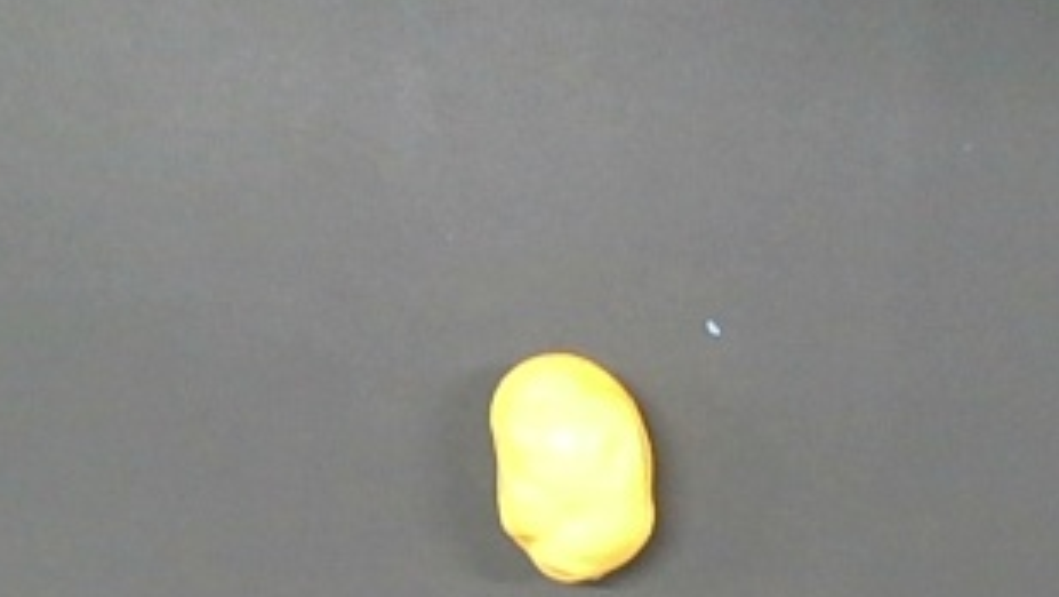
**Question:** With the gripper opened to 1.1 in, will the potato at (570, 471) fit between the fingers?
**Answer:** No

